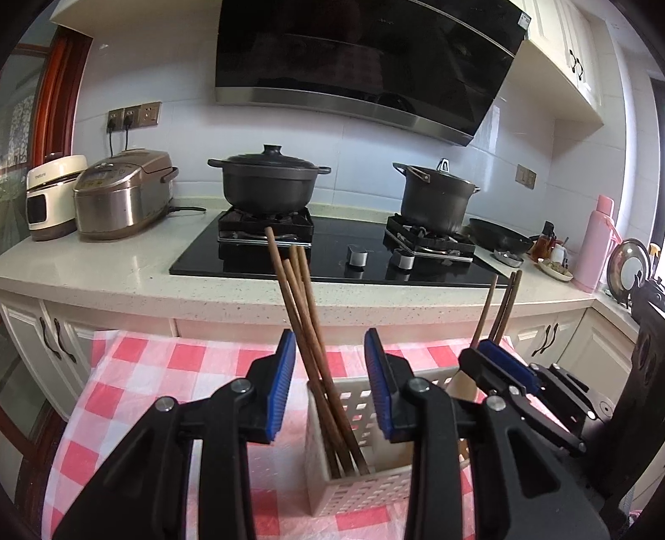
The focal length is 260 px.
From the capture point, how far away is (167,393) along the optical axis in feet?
0.907

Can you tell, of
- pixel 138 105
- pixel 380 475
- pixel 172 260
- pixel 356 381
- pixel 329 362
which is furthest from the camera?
pixel 138 105

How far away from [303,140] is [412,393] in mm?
888

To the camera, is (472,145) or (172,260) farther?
(472,145)

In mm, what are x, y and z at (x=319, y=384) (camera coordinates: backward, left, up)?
(-167, 9, -79)

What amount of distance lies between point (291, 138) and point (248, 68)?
298 millimetres

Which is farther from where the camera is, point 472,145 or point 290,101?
point 472,145

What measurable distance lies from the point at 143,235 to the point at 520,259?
3.836 ft

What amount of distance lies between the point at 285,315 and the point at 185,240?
0.342m

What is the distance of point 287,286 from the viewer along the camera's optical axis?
0.166m

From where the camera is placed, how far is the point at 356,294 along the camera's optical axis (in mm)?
422

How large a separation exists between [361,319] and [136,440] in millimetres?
371

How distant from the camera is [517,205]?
1.065m

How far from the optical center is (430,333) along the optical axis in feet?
1.520

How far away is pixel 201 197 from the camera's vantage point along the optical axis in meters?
0.819

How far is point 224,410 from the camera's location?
0.064 meters

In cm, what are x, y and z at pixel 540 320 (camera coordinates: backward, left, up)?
(-58.1, -61.9, -14.9)

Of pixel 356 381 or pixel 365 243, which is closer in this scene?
pixel 356 381

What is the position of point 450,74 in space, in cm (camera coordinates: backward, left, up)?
(-58.4, -37.4, 61.7)

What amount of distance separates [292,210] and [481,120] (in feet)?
2.510

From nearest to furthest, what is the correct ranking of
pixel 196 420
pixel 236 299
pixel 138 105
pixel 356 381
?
pixel 196 420 < pixel 356 381 < pixel 236 299 < pixel 138 105

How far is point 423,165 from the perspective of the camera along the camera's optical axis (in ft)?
3.005

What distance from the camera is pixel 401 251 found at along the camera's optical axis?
0.539 meters
